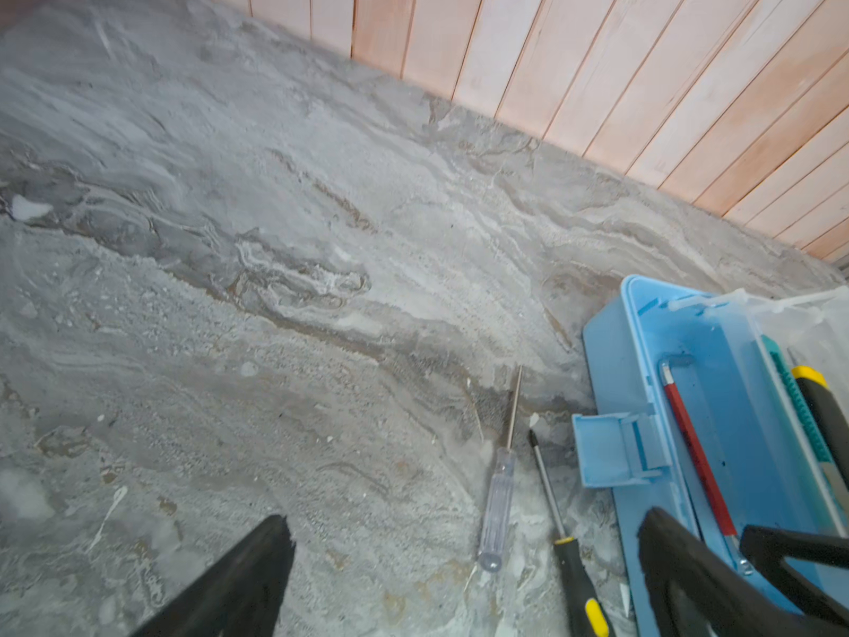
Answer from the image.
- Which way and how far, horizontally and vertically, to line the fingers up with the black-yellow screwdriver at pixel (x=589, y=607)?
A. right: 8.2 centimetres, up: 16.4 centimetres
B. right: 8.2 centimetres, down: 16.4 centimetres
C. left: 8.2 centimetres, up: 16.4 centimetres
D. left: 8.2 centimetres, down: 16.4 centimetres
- B
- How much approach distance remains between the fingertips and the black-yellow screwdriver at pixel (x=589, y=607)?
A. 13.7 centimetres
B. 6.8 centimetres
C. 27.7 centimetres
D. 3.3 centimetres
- B
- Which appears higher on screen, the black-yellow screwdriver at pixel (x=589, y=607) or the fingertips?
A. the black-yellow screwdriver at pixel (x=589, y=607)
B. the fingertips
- B
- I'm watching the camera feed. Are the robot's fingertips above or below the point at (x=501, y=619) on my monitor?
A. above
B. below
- A
